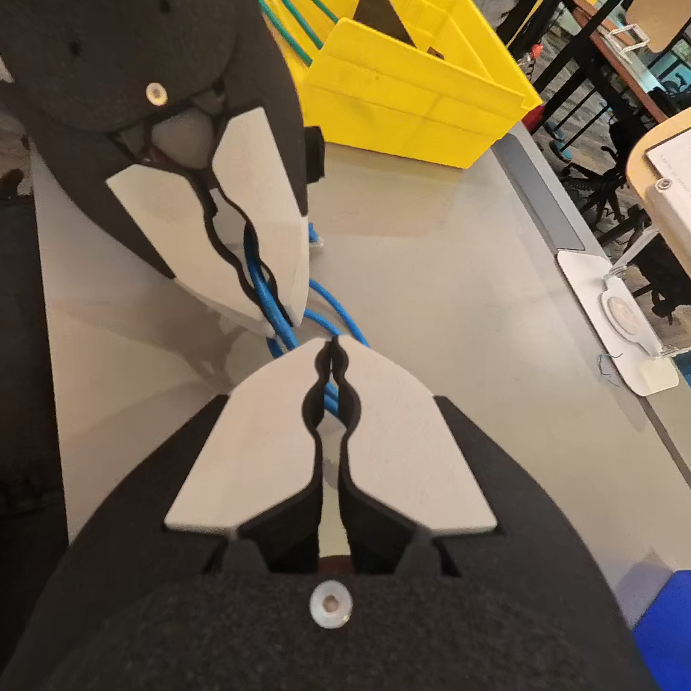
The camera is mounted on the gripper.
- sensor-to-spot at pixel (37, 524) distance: 0.19 metres
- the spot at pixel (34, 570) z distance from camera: 0.18 metres
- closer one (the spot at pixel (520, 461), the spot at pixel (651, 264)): the spot at pixel (520, 461)
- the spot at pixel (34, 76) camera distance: 0.11 metres
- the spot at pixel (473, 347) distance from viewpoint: 0.34 metres
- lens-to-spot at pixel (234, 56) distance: 0.12 metres
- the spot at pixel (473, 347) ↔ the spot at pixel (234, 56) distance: 0.29 metres
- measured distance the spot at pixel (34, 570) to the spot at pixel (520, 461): 0.35 metres
